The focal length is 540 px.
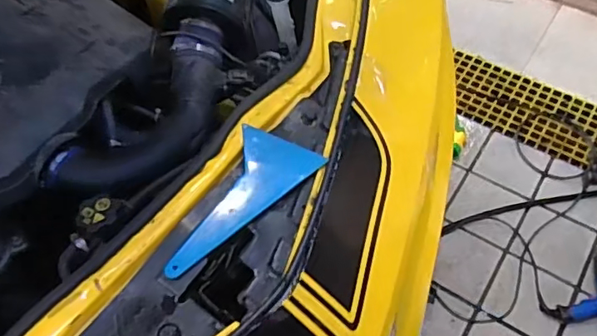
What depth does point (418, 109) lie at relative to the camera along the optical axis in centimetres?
95.4

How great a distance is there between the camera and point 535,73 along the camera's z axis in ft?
7.011

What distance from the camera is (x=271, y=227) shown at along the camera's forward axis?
2.504 feet

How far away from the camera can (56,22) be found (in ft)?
2.998

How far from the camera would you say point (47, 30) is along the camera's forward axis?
0.897 meters

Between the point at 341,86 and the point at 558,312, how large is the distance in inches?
40.54

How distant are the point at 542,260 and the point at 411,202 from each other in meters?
0.941

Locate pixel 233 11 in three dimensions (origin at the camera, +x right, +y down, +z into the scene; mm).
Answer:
(-118, -283, 982)

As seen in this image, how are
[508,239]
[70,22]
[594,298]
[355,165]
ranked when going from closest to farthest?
1. [355,165]
2. [70,22]
3. [594,298]
4. [508,239]

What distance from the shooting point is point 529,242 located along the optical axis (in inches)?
64.68

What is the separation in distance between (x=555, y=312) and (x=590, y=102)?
36.02 inches

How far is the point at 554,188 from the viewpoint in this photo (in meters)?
1.750

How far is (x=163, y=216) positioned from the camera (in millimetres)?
747

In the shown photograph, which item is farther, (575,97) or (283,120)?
(575,97)

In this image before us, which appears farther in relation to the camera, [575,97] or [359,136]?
[575,97]

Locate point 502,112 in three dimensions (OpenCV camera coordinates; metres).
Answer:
(0.749, -0.203, 1.994)

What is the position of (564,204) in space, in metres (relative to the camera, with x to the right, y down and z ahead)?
(0.842, 0.114, 1.717)

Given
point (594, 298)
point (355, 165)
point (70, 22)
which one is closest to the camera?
point (355, 165)

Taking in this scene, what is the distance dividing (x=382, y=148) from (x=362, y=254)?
17.8 centimetres

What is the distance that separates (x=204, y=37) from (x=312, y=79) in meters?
0.210

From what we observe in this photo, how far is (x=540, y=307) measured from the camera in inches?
59.98

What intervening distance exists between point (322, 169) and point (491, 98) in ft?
4.675

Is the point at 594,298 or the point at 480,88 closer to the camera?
the point at 594,298
